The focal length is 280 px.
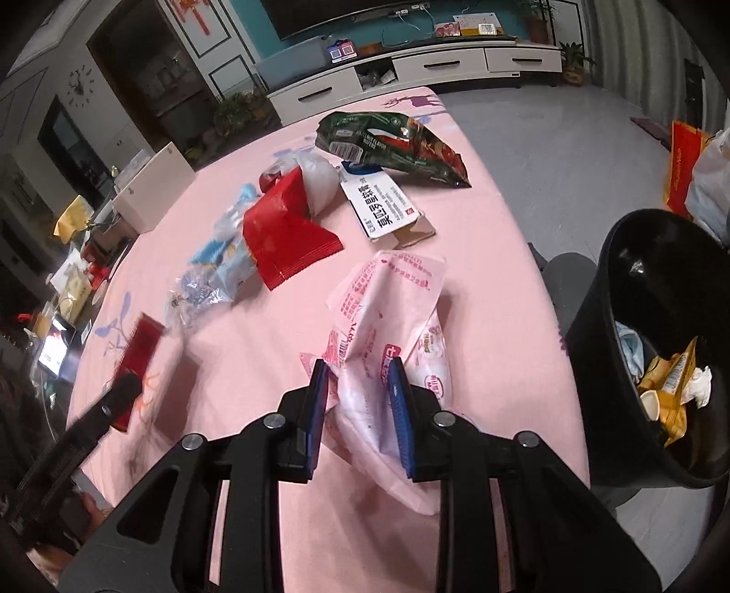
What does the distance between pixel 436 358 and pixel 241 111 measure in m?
2.225

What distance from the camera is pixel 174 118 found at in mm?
2091

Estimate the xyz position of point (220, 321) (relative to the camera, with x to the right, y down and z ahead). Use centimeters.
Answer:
(-12.4, 2.2, 22.3)

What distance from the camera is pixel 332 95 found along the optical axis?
1483 millimetres

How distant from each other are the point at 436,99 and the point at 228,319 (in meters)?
0.440

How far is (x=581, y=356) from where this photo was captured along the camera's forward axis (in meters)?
0.147

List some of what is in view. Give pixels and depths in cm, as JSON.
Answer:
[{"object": "crumpled pink wrapper", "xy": [388, 297], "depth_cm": 13.1}, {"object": "red wrapper", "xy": [288, 233], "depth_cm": 20.7}, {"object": "green snack bag", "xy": [393, 142], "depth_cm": 20.4}, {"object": "red carton", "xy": [139, 354], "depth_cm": 15.1}, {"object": "white plastic bag", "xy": [320, 180], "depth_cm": 23.1}, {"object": "white medicine box", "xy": [383, 208], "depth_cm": 20.1}]

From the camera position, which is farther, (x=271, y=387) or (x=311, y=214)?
(x=311, y=214)

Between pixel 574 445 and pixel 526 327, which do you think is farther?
pixel 526 327

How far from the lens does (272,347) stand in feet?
0.621

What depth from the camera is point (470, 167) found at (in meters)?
0.234

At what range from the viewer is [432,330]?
134 millimetres

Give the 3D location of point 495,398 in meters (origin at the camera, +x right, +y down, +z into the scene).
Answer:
(0.068, 0.053, 0.126)

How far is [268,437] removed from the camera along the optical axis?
6.8 cm

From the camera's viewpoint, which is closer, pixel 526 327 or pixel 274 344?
pixel 526 327

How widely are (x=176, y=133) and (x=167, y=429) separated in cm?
339.3

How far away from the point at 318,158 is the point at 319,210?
5.1cm

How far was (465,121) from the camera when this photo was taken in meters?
1.136
